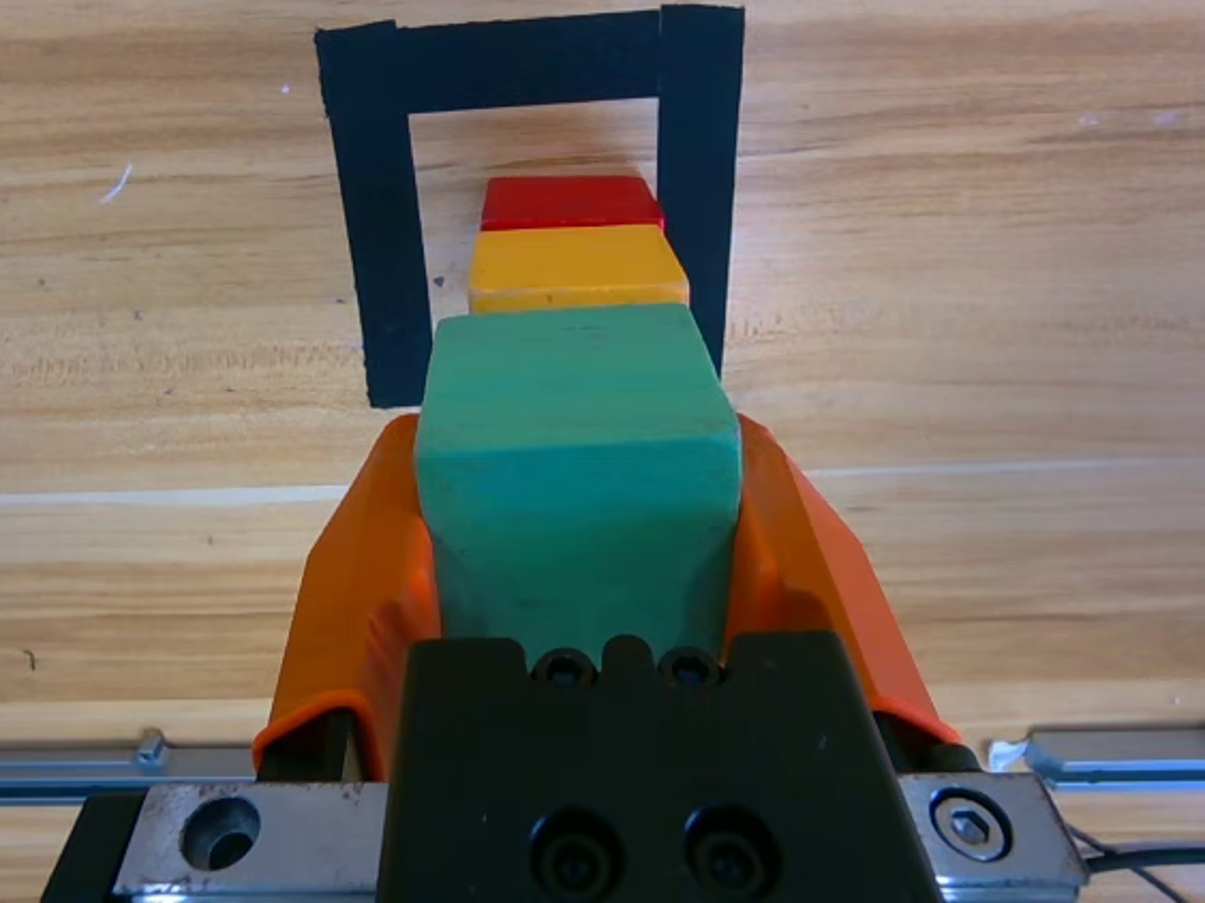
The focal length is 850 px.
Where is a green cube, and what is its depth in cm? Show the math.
Pixel: (574, 478)
Edge pixels: (419, 493), (742, 476)
Size in pixels = sqrt((742 - 419)^2 + (493 - 476)^2) = 323 px
Physical size ≈ 4.4 cm
Distance from the camera = focal length * physical size / size in pixels = 850 * 4.4 / 323 = 11.6 cm
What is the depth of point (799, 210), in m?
0.22
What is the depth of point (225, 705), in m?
0.31
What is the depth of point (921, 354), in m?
0.24
